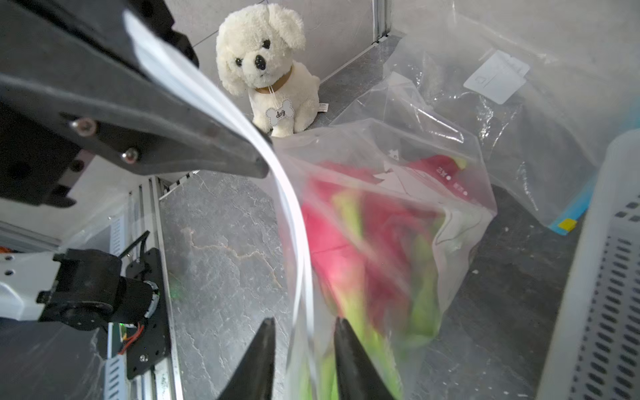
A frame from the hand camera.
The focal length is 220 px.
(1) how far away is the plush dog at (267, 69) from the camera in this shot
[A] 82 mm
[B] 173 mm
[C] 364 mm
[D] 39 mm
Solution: C
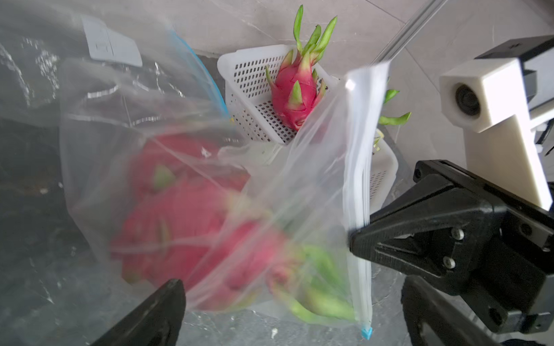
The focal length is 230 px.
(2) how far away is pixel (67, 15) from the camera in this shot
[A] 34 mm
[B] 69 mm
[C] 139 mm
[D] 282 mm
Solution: D
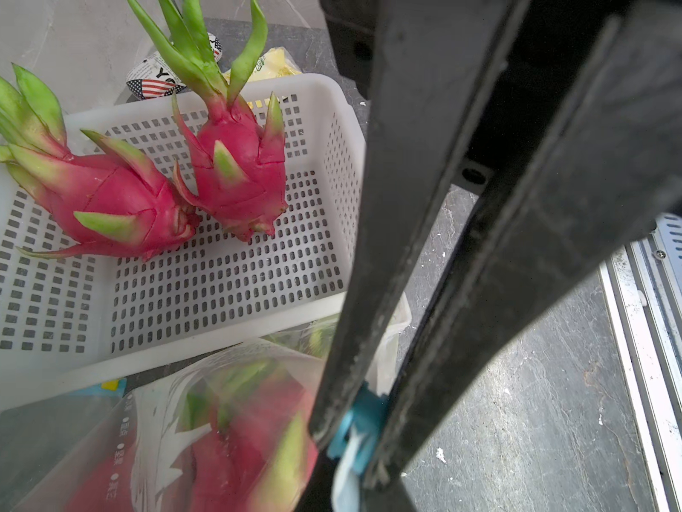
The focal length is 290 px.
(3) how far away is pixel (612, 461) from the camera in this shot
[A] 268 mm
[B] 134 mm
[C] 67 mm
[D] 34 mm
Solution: A
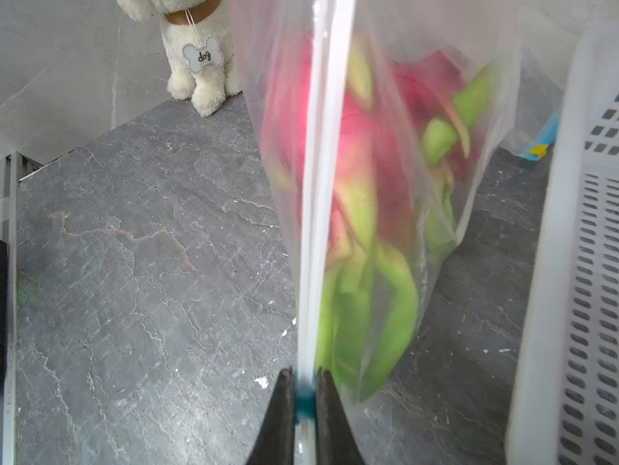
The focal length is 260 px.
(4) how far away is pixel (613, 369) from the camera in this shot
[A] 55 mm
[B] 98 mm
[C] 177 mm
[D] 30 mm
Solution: C
